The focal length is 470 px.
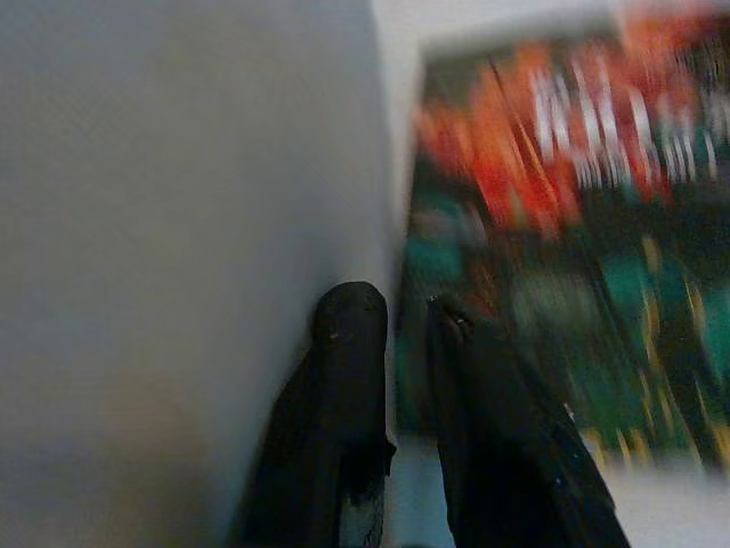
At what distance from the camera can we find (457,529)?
0.071 meters

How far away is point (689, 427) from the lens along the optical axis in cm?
10.0

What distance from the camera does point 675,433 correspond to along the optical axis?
0.101 metres

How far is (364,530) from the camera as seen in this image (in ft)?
0.209

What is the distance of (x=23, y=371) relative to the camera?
6.9cm

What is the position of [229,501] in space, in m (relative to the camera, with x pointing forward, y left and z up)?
(0.063, 0.019, -0.031)

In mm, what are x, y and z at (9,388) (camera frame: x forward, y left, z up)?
(67, 52, -17)

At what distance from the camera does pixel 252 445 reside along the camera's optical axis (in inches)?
2.64

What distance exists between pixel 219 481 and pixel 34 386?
0.110 ft

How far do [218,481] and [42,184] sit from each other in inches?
2.09

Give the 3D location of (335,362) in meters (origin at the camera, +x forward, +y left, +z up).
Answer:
(0.066, 0.005, -0.012)

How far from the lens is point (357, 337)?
7.1 cm

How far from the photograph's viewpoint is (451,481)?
6.8 cm

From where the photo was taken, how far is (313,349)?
0.221ft
